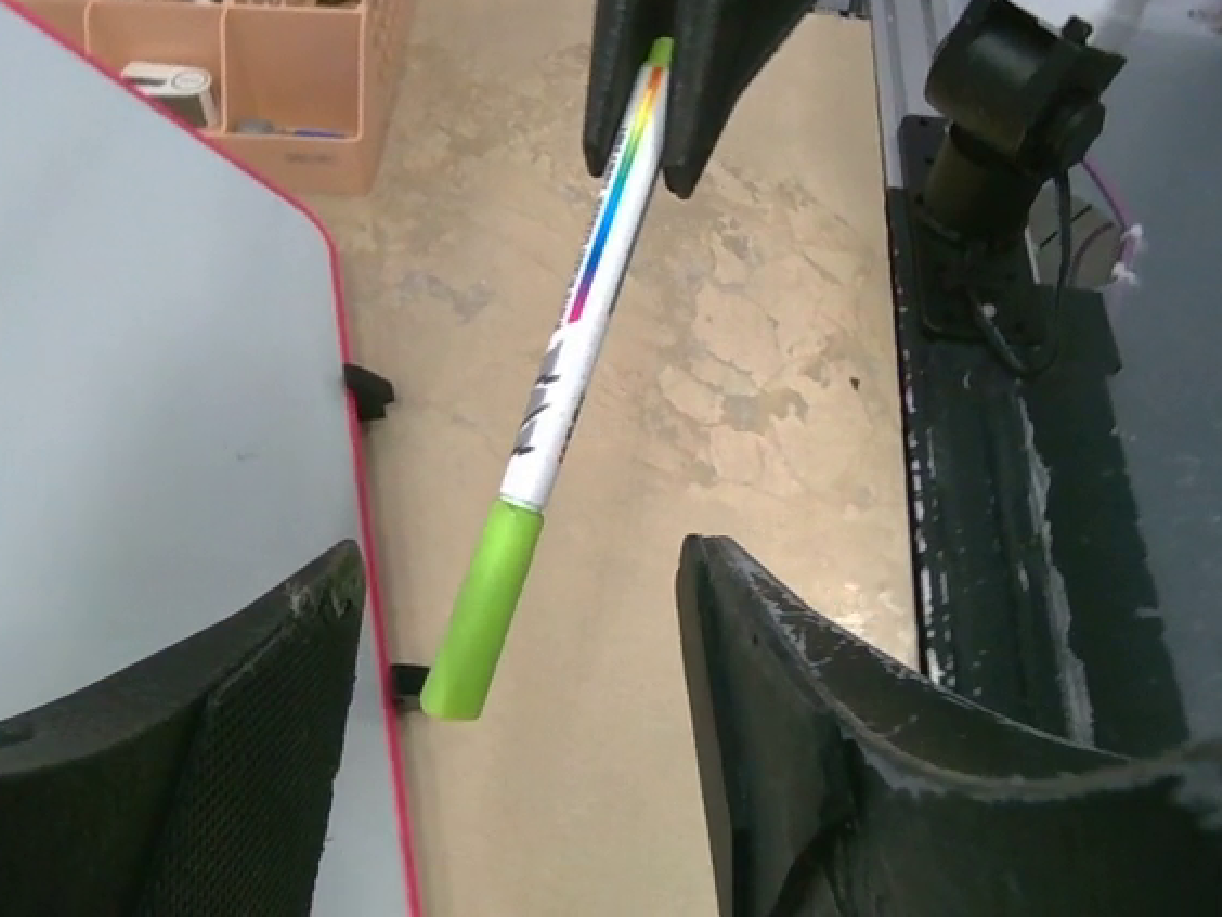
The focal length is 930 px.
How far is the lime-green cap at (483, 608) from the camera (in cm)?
17.1
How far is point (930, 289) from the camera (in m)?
0.55
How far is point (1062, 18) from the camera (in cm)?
44.9
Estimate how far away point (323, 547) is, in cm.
39.1
